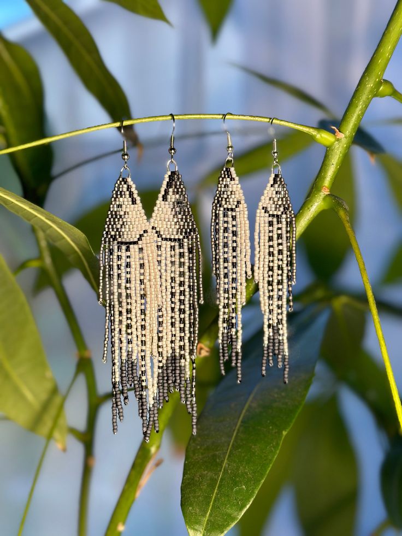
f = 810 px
[request] The spot at (x=212, y=67) is how far from the green leaf @ (x=243, y=433)? Tell me briefly.
[reply] Around 22.0 centimetres.
[request] How far is the silver earring hook @ (x=124, y=152) from me, looking through this camera? Tell me briefly.
[reply] About 33.8 centimetres.
[request] I'm wondering how far the hanging earring @ (x=176, y=288) is from the silver earring hook @ (x=124, y=152). Tell me briefly.
[reply] Roughly 6.2 centimetres in a straight line.
[request] the depth at the beaded tassel fringe @ (x=130, y=304)? Tell me briefly.
[reply] Looks like 34.1 centimetres.
